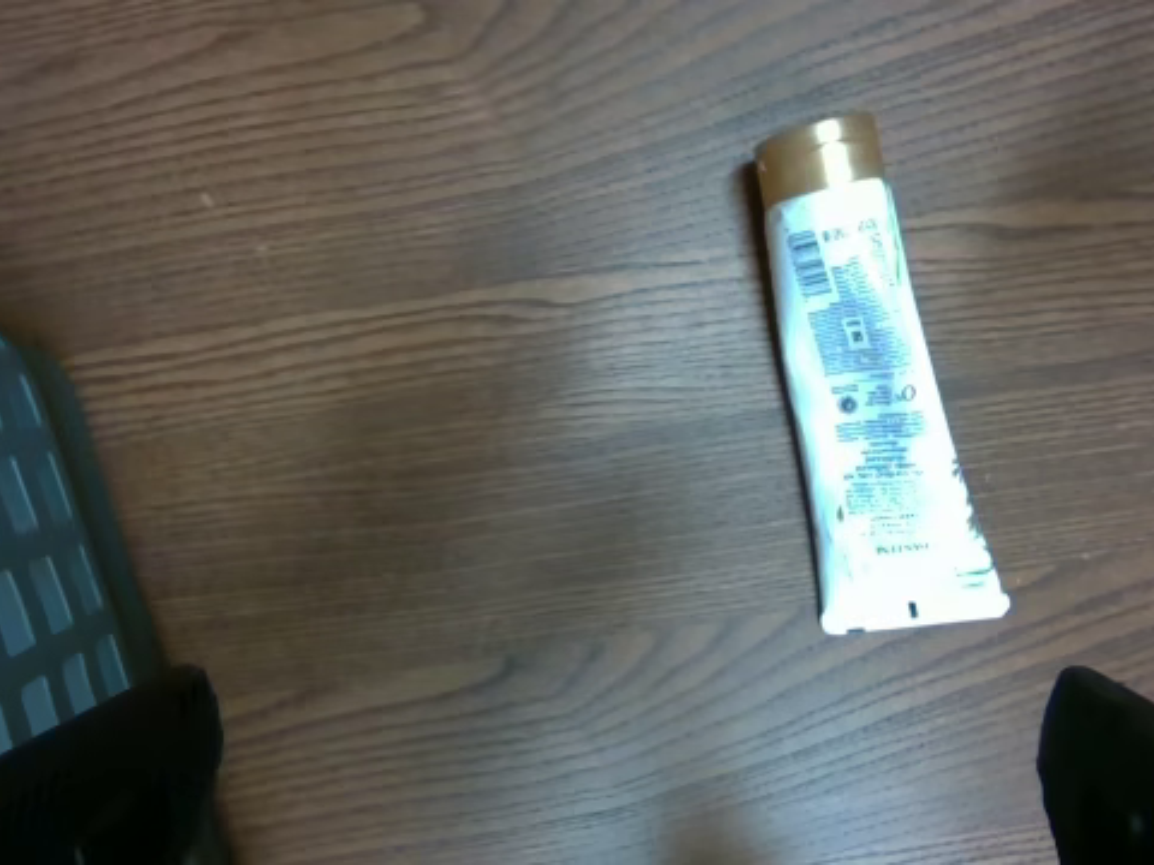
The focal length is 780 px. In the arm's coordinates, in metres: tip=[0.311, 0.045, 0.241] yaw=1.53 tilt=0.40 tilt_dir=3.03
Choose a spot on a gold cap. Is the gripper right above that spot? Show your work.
Gold cap: pixel (818, 154)
Spot straight below the gripper: (598, 479)
Offset right in the picture ≈ 0.082 m
Offset up in the picture ≈ 0.128 m
Picture right, in the arm's axes = (cos(yaw), sin(yaw)) = (cos(1.53), sin(1.53)) = (0.041, 0.999)
Picture up, in the arm's axes = (-sin(yaw), cos(yaw)) = (-0.999, 0.041)
Move = offset right × picture right + offset up × picture up = 0.082 × (0.041, 0.999) + 0.128 × (-0.999, 0.041) = (-0.125, 0.087) m
New position = tip + move = (0.311, 0.045) + (-0.125, 0.087) = (0.186, 0.132) m
Length of the move = √((-0.125)² + 0.087²) = 0.152 m
Lined up (within 0.02 m)? 0.152 ≥ 0.02, so no
